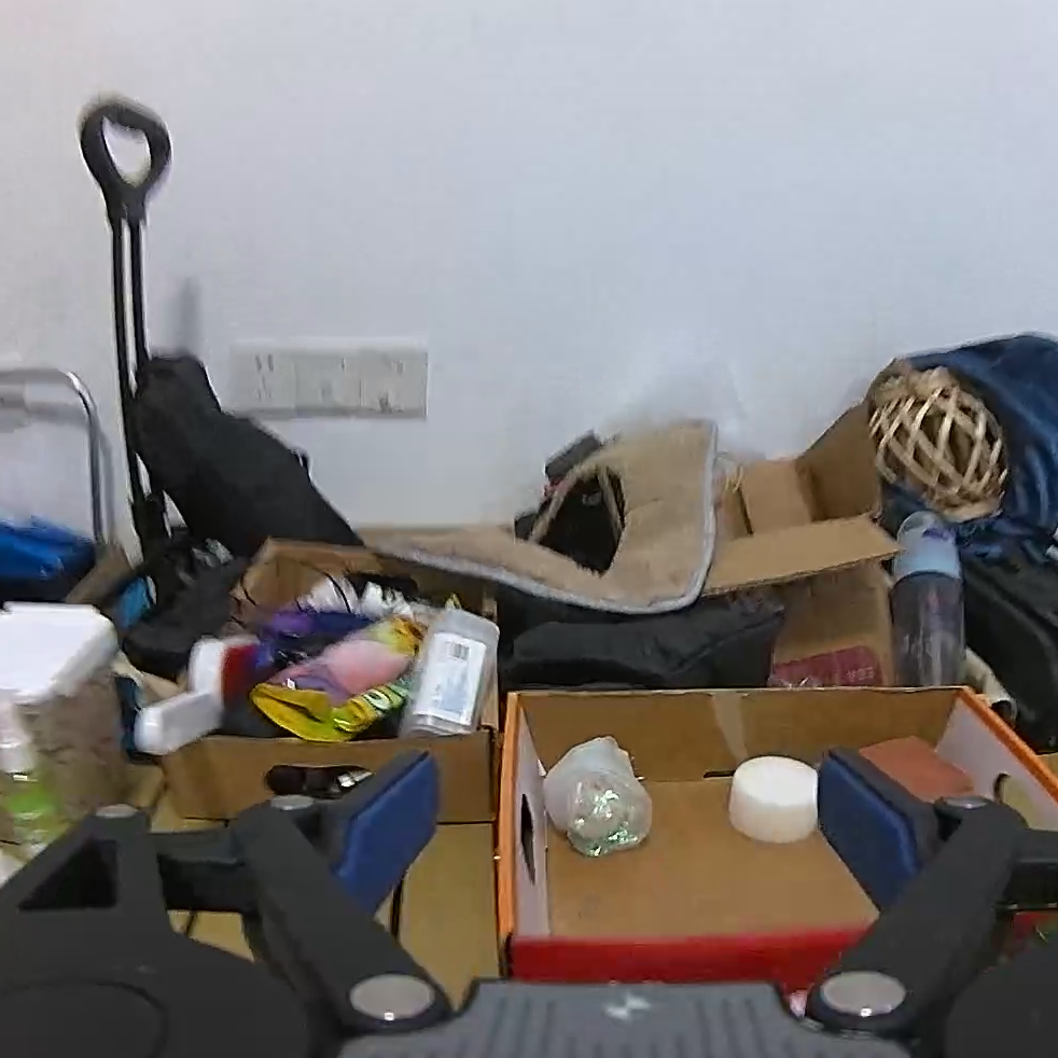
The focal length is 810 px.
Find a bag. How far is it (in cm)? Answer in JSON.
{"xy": [600, 801], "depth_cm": 44.1}
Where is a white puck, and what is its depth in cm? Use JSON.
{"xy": [776, 798], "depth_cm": 47.3}
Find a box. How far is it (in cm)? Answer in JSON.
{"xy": [690, 946], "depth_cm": 30.6}
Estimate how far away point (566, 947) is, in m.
0.300
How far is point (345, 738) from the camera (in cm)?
45.4
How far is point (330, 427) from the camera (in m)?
0.960
